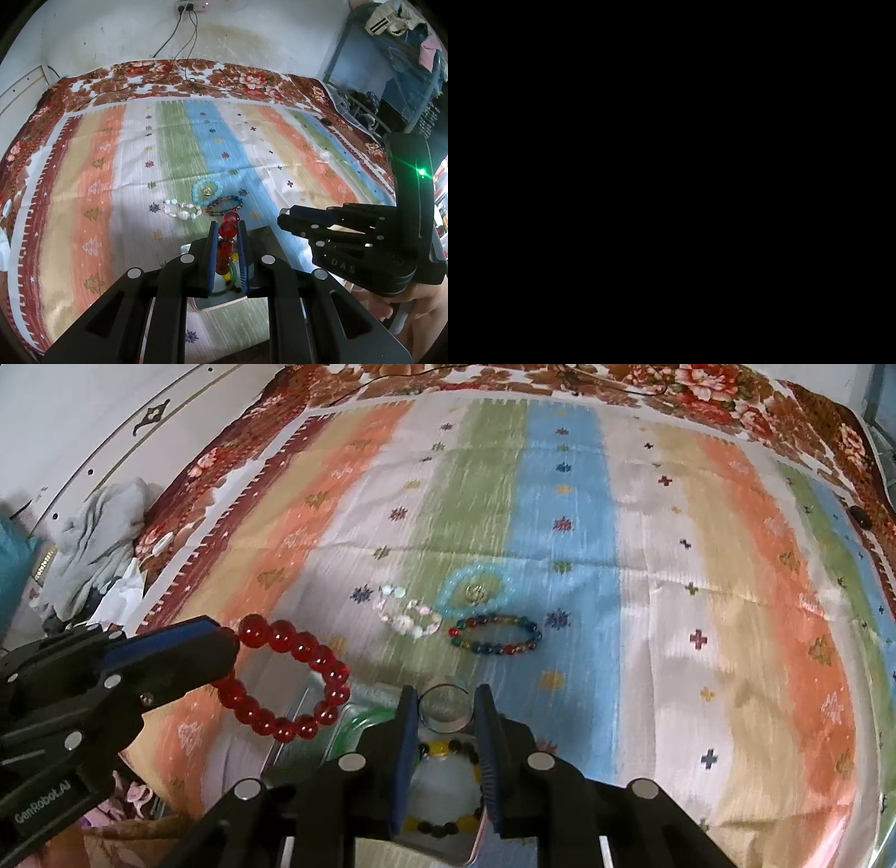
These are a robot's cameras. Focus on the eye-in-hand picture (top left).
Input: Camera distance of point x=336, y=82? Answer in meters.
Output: I'd say 1.143 meters.
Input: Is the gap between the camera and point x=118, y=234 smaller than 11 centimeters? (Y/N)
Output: N
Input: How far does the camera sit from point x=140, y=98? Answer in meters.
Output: I'd estimate 0.564 meters.
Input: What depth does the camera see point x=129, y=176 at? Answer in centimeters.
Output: 33.4 centimeters.
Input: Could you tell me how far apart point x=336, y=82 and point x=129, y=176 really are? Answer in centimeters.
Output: About 174.4 centimeters, straight-line.
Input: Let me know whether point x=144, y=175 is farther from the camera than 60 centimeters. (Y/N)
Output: N
